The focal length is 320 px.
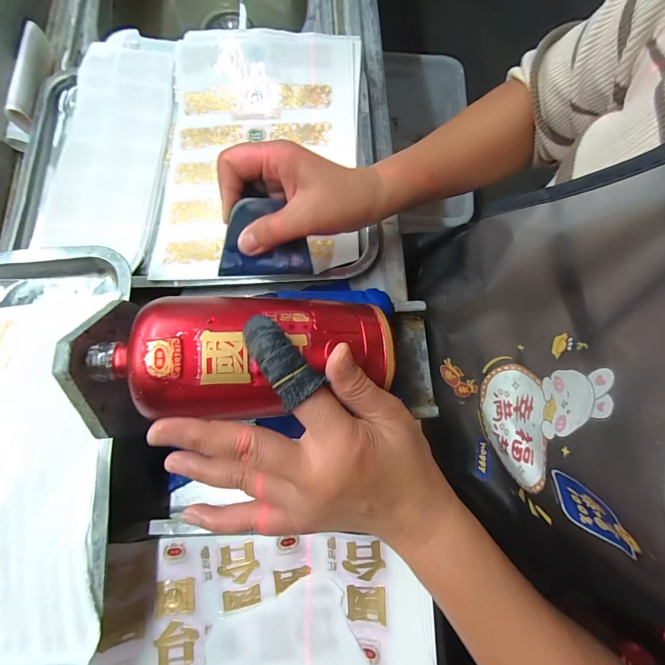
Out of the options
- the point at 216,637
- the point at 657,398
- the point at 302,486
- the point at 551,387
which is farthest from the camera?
the point at 216,637

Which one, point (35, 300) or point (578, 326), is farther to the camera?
point (35, 300)

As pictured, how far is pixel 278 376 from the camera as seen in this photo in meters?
0.170

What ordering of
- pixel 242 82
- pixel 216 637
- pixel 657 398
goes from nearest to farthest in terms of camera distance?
pixel 657 398 < pixel 216 637 < pixel 242 82

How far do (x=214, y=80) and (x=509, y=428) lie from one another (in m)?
0.478

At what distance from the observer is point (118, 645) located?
24.6cm

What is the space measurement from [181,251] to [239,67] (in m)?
0.241

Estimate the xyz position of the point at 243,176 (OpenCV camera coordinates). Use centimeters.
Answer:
(-6.5, -11.4, 23.1)

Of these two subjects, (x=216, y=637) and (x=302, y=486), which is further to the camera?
(x=216, y=637)

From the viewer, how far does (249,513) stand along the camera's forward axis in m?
0.185

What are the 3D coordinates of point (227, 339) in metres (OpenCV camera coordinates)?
(-0.060, 0.004, 0.183)

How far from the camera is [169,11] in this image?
0.715 m

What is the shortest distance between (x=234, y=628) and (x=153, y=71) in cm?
58.4

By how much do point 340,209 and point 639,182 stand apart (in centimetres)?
16.0

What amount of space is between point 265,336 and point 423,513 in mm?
137

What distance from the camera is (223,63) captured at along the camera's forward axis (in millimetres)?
378

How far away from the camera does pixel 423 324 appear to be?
0.975 ft

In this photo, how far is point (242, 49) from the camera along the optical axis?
0.376m

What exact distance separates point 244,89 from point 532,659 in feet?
1.817

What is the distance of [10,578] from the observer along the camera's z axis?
230mm

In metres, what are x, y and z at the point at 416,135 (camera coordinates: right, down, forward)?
(0.318, -0.749, 1.210)

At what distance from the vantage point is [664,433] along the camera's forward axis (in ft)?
0.414
